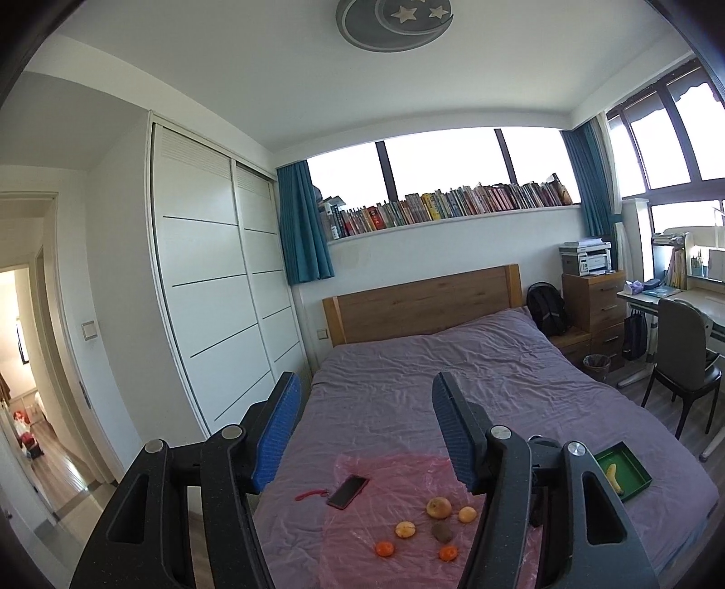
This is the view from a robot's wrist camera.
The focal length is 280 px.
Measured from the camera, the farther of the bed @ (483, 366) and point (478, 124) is point (478, 124).
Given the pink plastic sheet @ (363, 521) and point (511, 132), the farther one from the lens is point (511, 132).
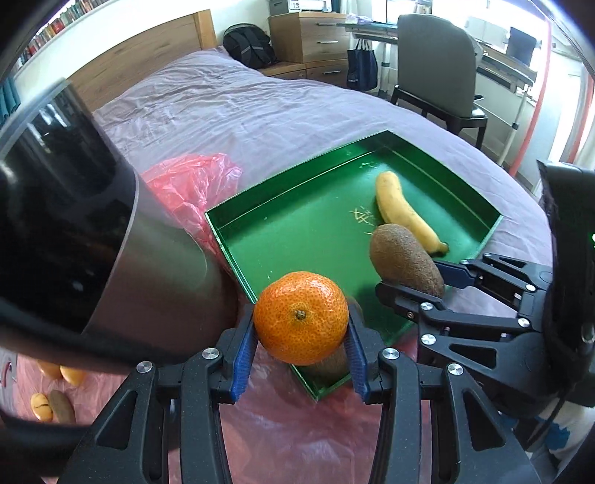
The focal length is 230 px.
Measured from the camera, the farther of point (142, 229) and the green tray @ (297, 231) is the green tray @ (297, 231).
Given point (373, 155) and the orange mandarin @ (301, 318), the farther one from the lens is point (373, 155).
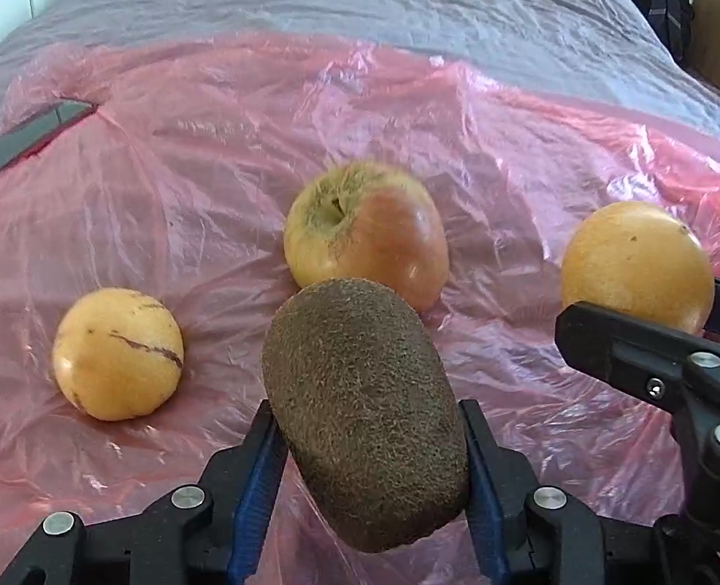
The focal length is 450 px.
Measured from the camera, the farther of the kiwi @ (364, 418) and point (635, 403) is point (635, 403).
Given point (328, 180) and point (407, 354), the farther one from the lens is point (328, 180).
